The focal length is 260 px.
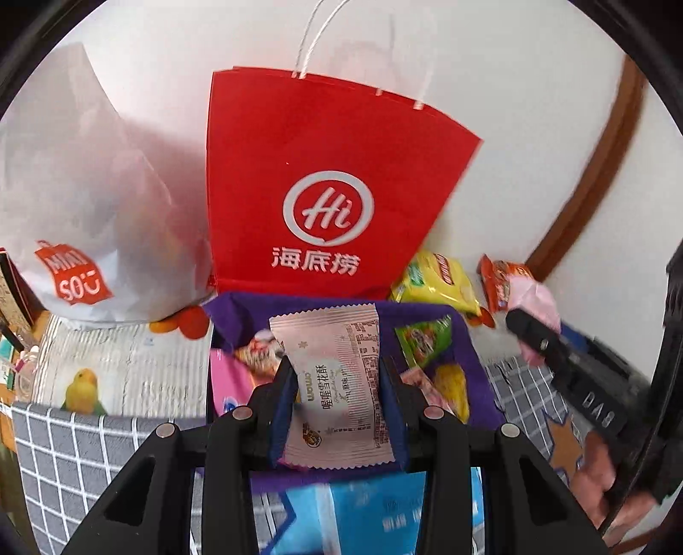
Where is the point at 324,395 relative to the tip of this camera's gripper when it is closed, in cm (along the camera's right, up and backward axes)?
(-0.5, -0.7, 2.6)

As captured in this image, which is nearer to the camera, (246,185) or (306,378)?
(306,378)

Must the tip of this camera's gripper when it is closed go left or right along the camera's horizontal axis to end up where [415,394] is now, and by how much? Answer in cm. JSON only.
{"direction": "right", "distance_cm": 2.9}

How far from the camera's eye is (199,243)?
0.288m

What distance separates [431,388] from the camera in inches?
10.77

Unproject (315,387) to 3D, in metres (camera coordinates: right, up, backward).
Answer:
(-0.009, -0.038, -0.106)

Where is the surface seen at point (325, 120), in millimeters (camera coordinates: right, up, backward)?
(-9, 132, -165)

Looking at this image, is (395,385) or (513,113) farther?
(513,113)

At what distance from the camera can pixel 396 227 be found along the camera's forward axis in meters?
0.258

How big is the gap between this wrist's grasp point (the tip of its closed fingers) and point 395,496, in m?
0.146

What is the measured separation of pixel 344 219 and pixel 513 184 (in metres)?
0.370

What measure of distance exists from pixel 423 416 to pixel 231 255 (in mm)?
244

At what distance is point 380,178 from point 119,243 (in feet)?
0.766

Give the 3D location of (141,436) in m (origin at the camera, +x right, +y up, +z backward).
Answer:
(-0.192, -0.138, -0.176)

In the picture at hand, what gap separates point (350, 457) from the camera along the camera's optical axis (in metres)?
0.098

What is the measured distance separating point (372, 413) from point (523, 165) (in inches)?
19.37

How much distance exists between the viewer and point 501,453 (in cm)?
5.6

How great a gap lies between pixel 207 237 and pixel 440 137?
0.296m

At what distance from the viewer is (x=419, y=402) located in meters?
0.083

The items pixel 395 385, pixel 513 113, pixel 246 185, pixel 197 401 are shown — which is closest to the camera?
pixel 395 385

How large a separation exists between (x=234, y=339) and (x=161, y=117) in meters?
0.280

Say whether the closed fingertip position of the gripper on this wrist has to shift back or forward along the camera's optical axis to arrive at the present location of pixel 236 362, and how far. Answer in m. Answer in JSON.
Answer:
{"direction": "forward", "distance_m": 0.070}

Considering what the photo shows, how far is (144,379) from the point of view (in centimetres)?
22.3

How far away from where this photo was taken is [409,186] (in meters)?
0.219

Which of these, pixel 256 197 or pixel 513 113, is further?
pixel 513 113

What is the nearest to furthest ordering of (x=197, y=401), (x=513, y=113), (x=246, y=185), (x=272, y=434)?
(x=272, y=434)
(x=246, y=185)
(x=197, y=401)
(x=513, y=113)

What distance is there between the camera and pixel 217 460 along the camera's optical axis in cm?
5.4
